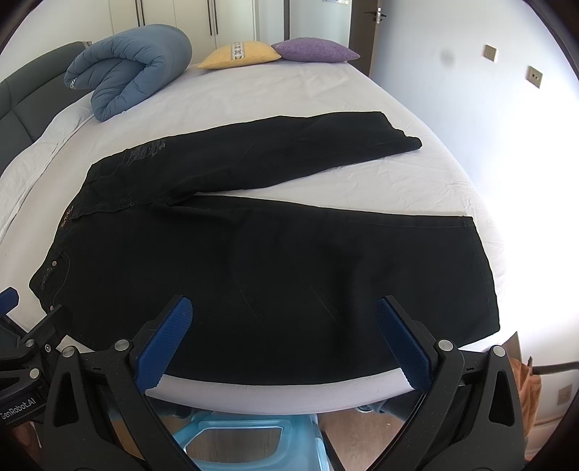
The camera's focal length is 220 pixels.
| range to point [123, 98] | 0.678 meters |
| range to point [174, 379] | 0.180 meters |
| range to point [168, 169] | 0.361 meters |
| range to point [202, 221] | 0.288 meters |
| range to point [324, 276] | 0.242 meters |
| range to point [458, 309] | 0.201 meters |
